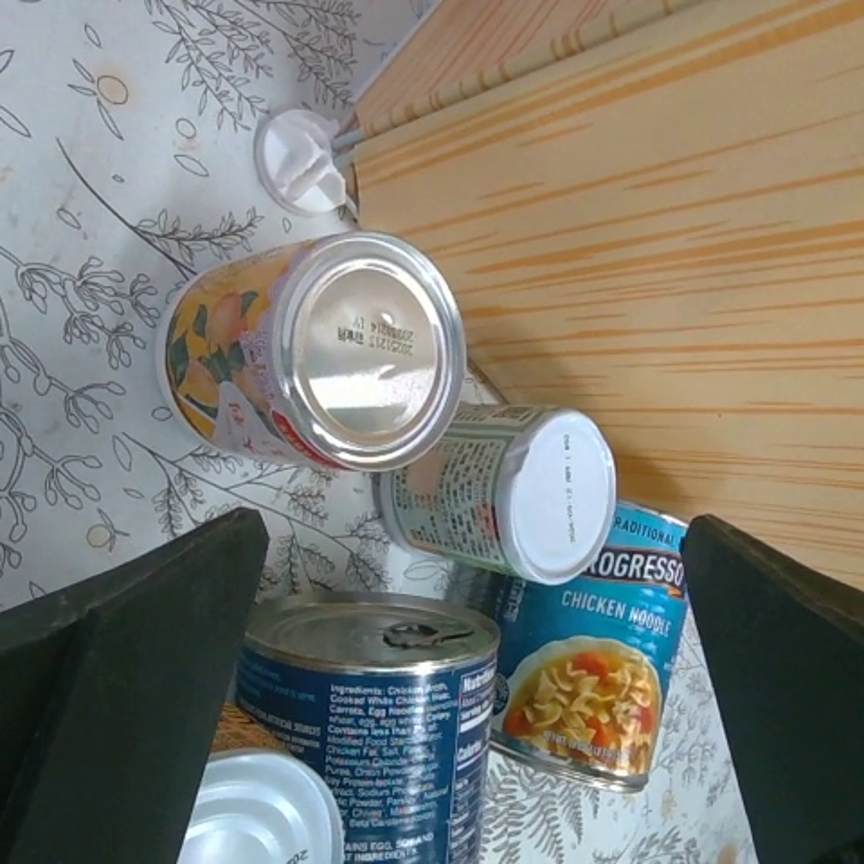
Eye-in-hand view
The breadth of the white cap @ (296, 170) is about 3cm.
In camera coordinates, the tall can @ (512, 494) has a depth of 24cm.
